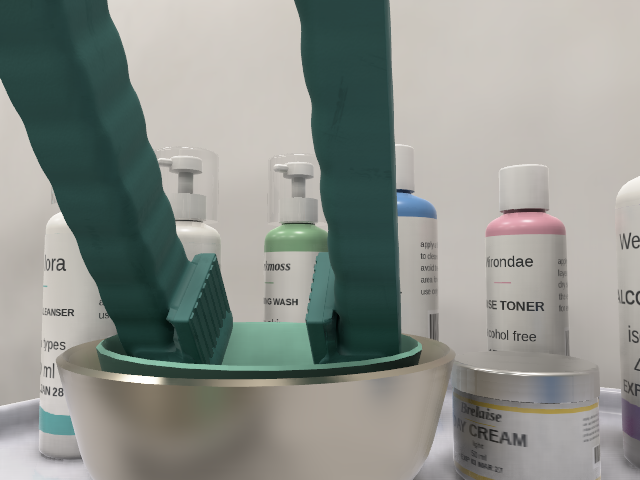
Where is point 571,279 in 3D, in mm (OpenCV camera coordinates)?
(212, 33, 454)

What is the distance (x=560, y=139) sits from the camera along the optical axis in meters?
0.465

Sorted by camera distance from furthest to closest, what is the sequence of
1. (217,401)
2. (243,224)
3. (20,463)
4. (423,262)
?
(243,224) > (423,262) > (20,463) > (217,401)

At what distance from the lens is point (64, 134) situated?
14.8cm

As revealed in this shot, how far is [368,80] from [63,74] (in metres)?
0.078

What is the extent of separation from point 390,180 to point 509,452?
0.433ft

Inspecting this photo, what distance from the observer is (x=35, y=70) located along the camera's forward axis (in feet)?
0.450

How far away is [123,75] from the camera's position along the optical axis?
16.2 cm

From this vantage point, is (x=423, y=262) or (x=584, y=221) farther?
(x=584, y=221)

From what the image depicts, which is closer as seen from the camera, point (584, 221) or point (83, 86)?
point (83, 86)

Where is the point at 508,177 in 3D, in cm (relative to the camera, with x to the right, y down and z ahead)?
(10.8, -3.6, 30.8)

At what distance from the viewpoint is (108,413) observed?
148mm

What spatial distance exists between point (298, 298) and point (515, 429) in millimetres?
173

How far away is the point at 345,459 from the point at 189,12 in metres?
0.679

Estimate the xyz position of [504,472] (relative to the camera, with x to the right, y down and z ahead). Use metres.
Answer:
(0.073, 0.092, 0.213)

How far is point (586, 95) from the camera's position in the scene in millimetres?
456

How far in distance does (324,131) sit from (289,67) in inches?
19.86

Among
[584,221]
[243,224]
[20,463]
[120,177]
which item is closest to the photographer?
[120,177]

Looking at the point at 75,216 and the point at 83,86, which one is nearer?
the point at 83,86

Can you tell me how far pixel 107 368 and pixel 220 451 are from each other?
54 millimetres

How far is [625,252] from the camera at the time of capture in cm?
25.1

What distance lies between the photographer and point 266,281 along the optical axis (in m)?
0.368

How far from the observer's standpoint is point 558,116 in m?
0.466
